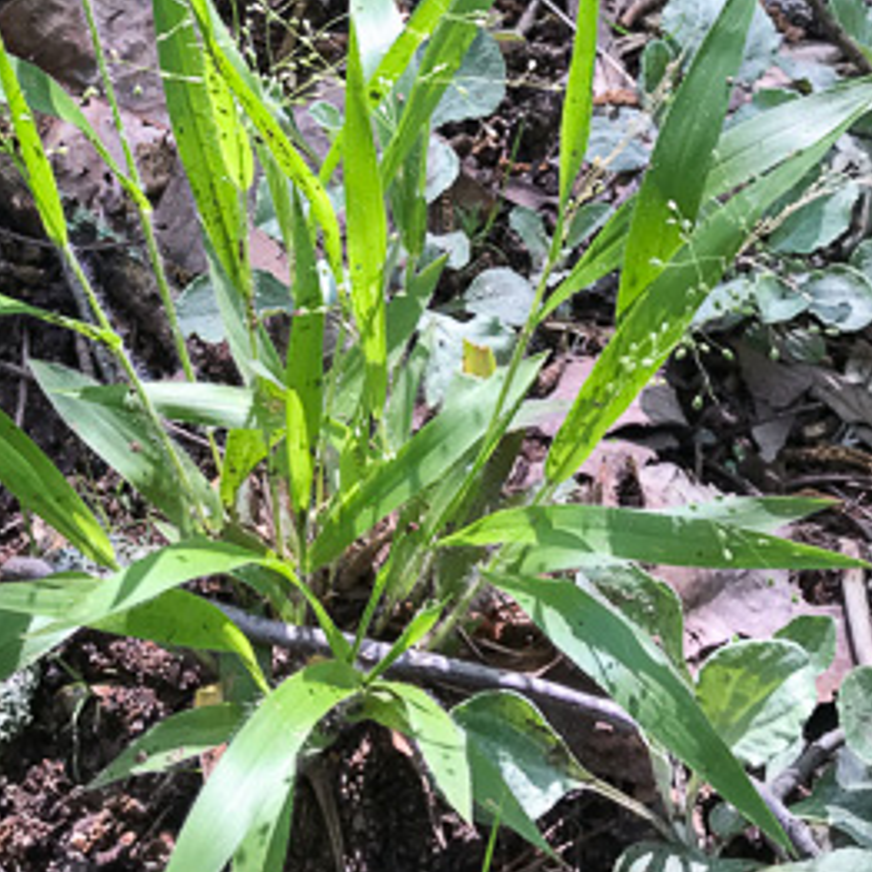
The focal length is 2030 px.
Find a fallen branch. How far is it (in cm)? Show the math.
Location: (484, 680)
Edge pixels: (224, 607), (817, 847)
Span in pixels = √((817 - 224)² + (847 - 607)²) = 640 px
Actual span ≈ 17.5 cm
Distance from the camera = focal length · actual span / span in pixels = 2030 · 17.5 / 640 = 55.5 cm
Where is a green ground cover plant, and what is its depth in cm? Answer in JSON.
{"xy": [344, 381], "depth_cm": 56.7}
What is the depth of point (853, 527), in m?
0.658
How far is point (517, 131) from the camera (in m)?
0.732
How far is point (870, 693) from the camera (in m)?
0.570
